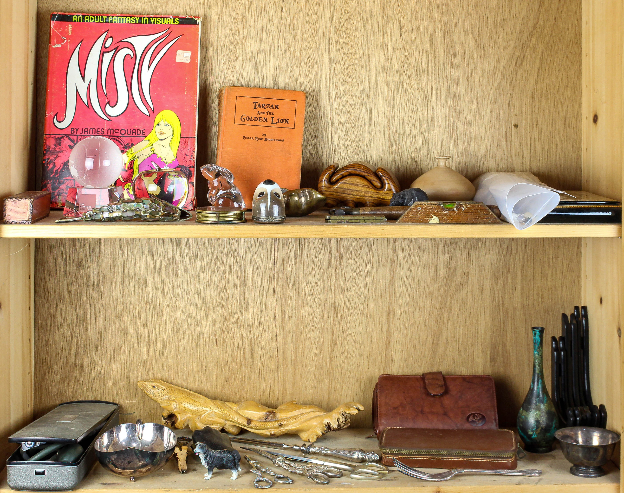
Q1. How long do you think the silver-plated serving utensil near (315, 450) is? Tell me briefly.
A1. 0.23m or so.

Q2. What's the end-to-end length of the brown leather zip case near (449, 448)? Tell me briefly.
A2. 0.20m end to end.

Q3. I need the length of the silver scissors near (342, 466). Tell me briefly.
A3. Roughly 0.18m at its longest.

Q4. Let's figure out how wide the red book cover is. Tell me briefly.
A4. Somewhere near 0.24m.

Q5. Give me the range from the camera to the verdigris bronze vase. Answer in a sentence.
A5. I'd estimate 1.30m.

